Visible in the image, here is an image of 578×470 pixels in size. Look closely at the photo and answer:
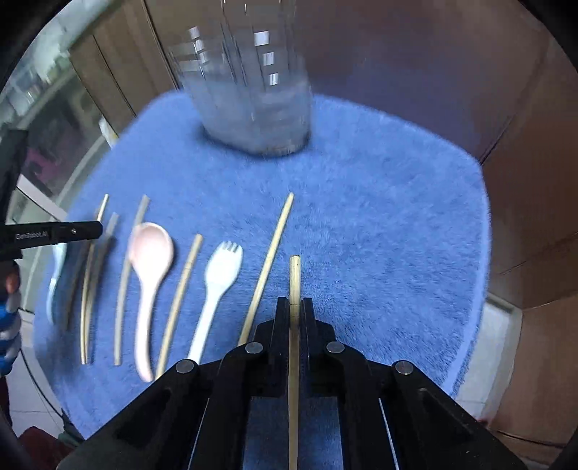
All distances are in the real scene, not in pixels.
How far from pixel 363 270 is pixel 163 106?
0.416 metres

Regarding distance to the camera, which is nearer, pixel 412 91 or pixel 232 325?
pixel 232 325

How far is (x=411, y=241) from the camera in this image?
181mm

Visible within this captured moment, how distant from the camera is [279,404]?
0.138m

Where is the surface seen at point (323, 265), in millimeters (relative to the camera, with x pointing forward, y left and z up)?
(178, -24, -15)

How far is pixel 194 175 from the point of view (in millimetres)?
221

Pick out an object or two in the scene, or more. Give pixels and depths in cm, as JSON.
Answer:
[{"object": "upper-frame holder", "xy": [249, 87], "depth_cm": 13.9}]

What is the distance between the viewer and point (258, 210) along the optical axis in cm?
19.9

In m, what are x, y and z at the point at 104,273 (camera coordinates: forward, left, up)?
(0.185, 0.217, -0.031)

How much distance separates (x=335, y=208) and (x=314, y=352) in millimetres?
143

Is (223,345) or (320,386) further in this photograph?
(223,345)

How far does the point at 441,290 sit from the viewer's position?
0.534 ft

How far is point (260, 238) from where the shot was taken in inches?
7.45

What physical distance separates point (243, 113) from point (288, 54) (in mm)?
74

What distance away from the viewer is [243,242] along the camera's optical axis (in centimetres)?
18.9

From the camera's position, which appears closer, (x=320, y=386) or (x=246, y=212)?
(x=320, y=386)

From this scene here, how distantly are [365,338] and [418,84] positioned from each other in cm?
28.2

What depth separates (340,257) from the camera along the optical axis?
0.589 ft
